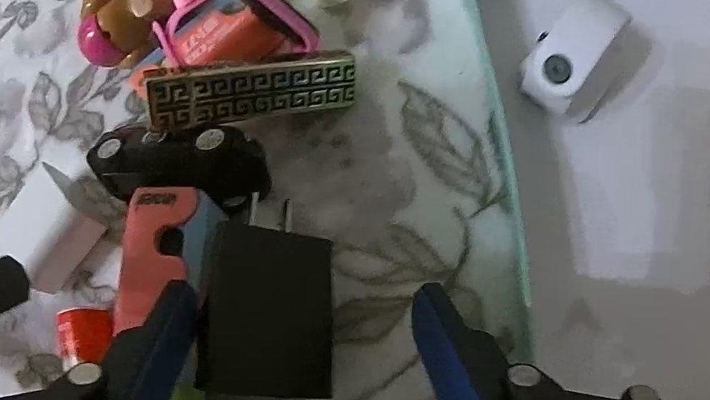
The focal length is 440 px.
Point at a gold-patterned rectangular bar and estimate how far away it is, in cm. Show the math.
Location: (253, 95)
Edges: (249, 65), (255, 117)
Span in the image = sqrt((255 - 249)**2 + (117 - 65)**2) = 52 px
Actual span ~ 1.9 cm
Depth = focal length * actual span / span in the image = 440 * 1.9 / 52 = 16.1 cm
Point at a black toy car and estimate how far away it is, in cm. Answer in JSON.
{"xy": [179, 162], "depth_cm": 15.1}
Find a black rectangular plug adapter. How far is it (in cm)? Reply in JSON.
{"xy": [268, 316], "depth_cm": 11.9}
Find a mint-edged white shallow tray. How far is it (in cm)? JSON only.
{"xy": [503, 127], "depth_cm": 12.7}
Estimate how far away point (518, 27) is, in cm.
16.9
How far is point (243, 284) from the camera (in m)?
0.120
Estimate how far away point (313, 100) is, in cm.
16.3
